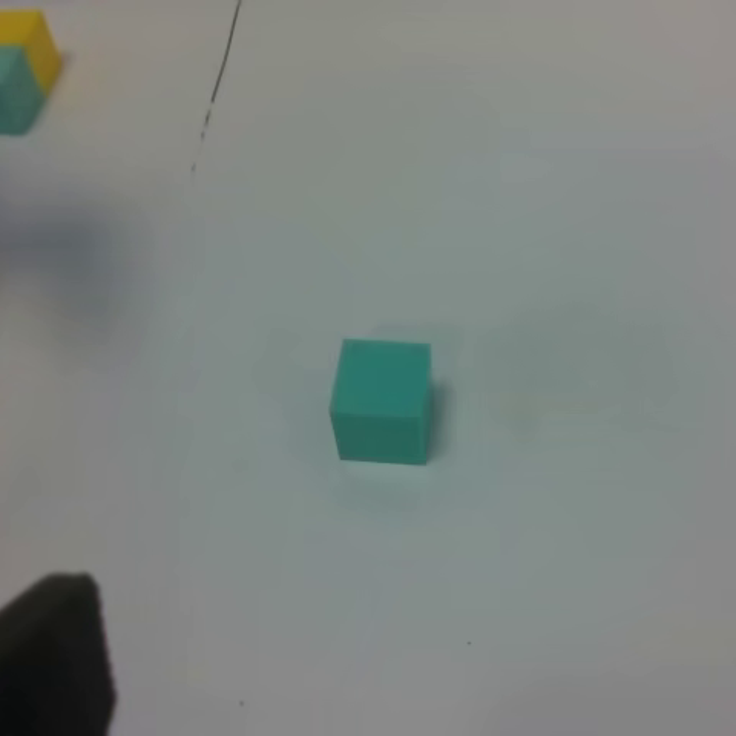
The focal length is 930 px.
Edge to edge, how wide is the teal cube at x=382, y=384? 4.0 cm
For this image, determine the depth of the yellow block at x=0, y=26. 56.4 cm
